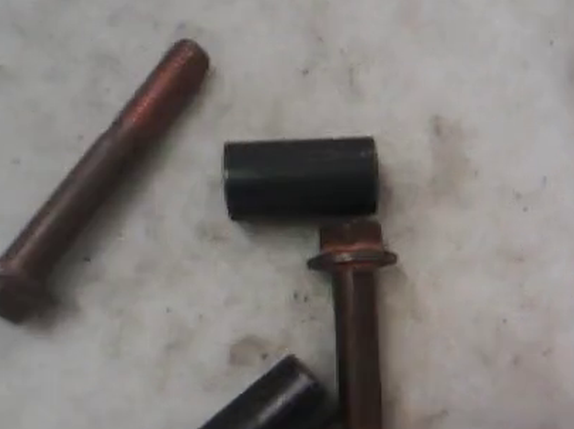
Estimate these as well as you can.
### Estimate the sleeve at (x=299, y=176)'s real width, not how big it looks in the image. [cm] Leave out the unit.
1.7

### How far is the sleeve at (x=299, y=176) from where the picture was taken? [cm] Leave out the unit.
15.2

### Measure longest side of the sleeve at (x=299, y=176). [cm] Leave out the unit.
3.3

